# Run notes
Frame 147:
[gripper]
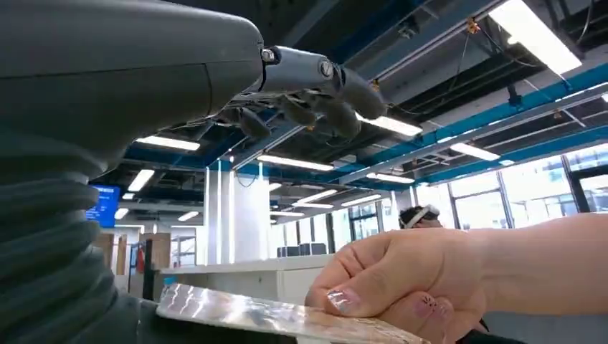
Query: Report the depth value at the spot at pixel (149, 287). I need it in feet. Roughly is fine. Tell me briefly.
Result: Its depth is about 3 ft.
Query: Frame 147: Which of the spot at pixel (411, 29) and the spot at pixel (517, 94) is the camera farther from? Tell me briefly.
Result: It's the spot at pixel (517, 94).
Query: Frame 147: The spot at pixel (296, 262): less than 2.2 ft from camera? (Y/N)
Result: Y
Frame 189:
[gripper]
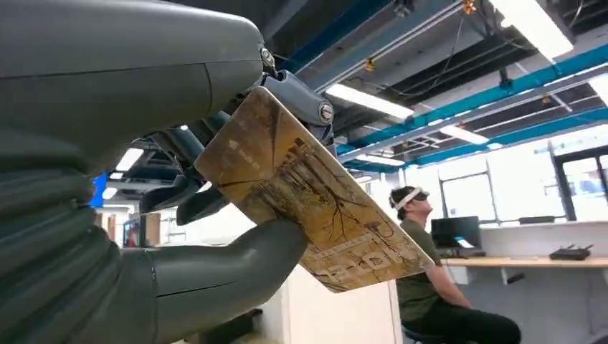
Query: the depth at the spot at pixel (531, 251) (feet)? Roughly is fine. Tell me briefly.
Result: It's about 7 ft away.
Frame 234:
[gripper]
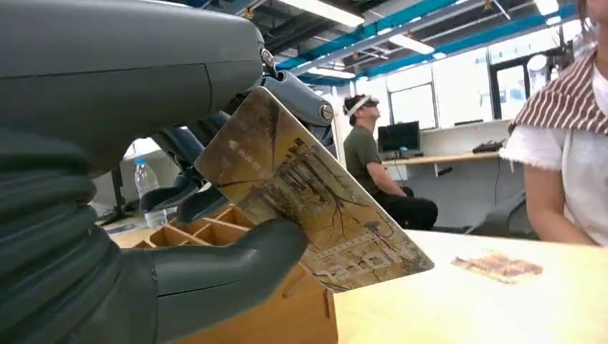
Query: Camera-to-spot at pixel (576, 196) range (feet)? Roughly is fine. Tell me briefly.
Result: The spot at pixel (576, 196) sits about 2 ft away.
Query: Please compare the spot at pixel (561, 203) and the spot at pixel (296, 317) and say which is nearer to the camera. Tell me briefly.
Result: The spot at pixel (296, 317) is closer to the camera.
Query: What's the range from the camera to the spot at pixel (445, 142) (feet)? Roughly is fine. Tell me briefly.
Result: Close to 9 ft.
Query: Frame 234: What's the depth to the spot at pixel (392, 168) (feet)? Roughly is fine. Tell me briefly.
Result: Depth: 9 ft.
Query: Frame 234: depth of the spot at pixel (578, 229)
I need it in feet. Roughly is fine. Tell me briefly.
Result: The camera is 2 ft from the spot at pixel (578, 229).
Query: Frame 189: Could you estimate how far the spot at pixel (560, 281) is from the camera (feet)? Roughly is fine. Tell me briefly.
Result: 6 ft from the camera.
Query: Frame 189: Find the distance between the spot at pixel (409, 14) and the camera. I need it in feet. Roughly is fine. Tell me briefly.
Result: 8 ft from the camera.
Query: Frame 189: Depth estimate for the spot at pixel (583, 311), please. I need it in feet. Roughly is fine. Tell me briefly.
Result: About 6 ft from the camera.
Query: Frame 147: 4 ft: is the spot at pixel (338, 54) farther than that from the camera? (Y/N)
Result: Y
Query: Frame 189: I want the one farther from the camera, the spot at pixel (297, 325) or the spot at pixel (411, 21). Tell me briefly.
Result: The spot at pixel (411, 21) is the more distant one.
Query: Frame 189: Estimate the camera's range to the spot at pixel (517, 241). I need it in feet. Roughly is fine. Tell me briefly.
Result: 7 ft, roughly.
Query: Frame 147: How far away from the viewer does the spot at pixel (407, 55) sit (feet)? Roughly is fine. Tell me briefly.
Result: The spot at pixel (407, 55) sits about 8 ft away.
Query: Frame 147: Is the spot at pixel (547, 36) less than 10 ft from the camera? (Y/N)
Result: Y
